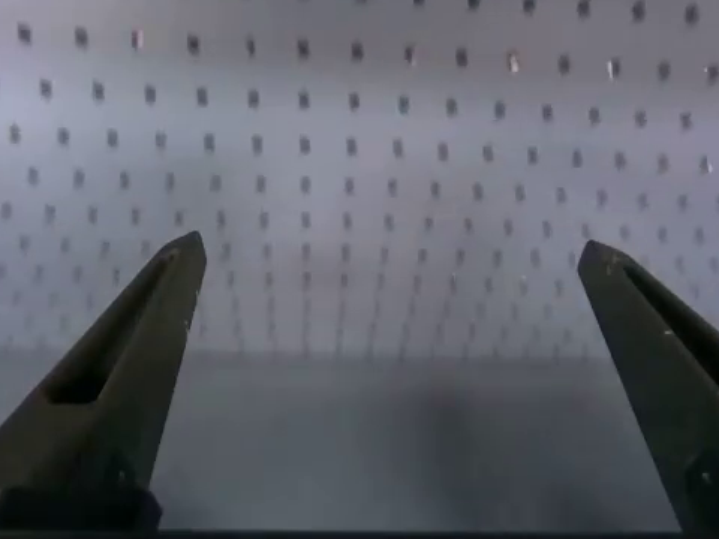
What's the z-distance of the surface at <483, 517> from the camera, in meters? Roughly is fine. 0.31 m
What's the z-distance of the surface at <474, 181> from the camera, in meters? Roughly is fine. 0.32 m
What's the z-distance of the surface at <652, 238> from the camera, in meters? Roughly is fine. 0.34 m
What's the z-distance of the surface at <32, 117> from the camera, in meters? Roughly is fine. 0.29 m
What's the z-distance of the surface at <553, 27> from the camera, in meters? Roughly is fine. 0.26 m
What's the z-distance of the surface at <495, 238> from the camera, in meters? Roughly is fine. 0.34 m
